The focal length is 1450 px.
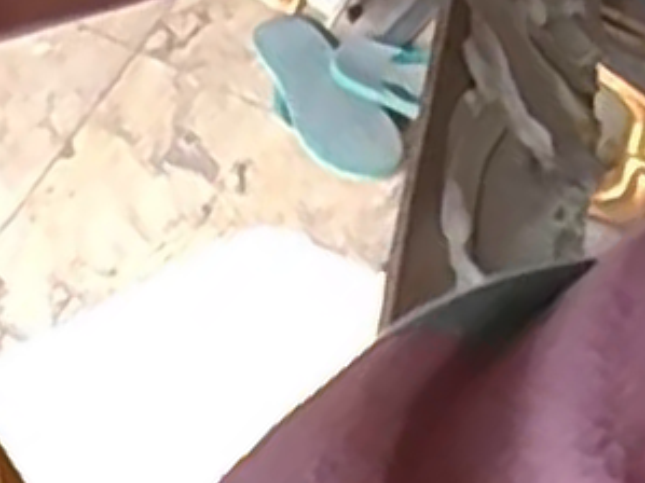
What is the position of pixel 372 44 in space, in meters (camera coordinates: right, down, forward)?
(0.062, -0.246, 1.808)

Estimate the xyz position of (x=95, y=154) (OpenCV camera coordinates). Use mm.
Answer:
(-273, -106, 1747)

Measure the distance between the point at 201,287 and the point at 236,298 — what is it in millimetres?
42

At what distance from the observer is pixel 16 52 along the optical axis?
179.6cm

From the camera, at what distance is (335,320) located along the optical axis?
1.68 meters

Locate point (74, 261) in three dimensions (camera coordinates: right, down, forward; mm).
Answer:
(-289, 24, 1683)

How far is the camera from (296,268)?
169.4 centimetres

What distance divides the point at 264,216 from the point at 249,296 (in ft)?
0.32

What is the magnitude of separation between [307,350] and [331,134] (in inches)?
10.41

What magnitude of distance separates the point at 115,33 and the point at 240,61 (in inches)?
6.43

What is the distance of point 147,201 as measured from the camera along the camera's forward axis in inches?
67.57

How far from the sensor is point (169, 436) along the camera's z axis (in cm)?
165.2

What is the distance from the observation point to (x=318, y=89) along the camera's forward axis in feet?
5.84

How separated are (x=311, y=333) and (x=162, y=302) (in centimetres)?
17.6

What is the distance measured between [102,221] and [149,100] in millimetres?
173

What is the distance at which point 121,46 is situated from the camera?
1817mm

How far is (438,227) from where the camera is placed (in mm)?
339

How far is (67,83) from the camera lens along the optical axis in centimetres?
178.3
